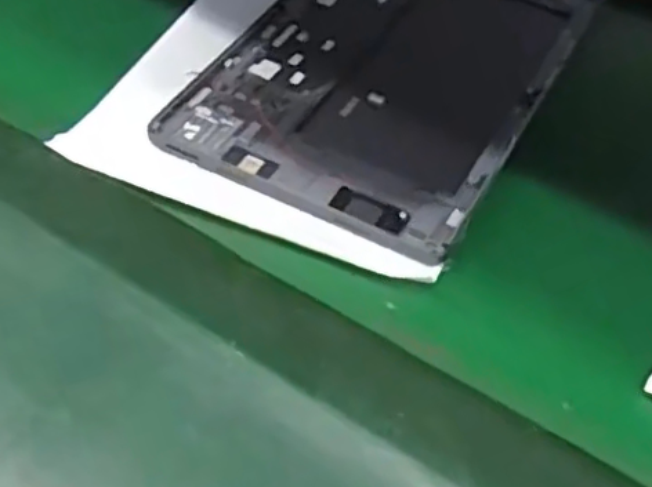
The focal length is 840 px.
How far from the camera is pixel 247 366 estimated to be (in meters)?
0.341

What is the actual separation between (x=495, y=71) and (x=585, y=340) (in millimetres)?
178

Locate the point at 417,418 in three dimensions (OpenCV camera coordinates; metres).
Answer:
(0.036, 0.068, 0.328)

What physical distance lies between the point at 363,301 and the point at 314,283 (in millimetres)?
23

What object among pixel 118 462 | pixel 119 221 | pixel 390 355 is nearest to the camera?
pixel 118 462

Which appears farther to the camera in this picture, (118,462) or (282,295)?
(282,295)

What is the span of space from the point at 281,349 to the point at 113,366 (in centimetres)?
6.7

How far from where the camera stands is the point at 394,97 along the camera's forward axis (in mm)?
458

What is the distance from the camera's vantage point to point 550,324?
14.17 inches

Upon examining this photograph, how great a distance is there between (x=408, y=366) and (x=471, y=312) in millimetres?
40

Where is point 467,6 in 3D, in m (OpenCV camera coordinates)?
(0.086, -0.144, 0.511)

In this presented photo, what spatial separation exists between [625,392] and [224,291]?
0.565 feet

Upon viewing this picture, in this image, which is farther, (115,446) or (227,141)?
(227,141)

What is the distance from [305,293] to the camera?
36.7cm

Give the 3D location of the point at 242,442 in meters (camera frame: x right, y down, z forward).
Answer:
(-0.032, 0.076, 0.320)

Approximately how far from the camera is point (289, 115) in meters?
0.444

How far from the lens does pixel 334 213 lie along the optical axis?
0.397 meters

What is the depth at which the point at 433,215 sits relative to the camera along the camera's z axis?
402 mm

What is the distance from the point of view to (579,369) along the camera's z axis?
1.141ft

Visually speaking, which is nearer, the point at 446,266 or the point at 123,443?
the point at 123,443

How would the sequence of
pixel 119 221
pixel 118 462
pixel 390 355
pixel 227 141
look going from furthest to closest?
1. pixel 227 141
2. pixel 119 221
3. pixel 390 355
4. pixel 118 462

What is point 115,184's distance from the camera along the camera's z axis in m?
0.403

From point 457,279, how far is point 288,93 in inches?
5.91
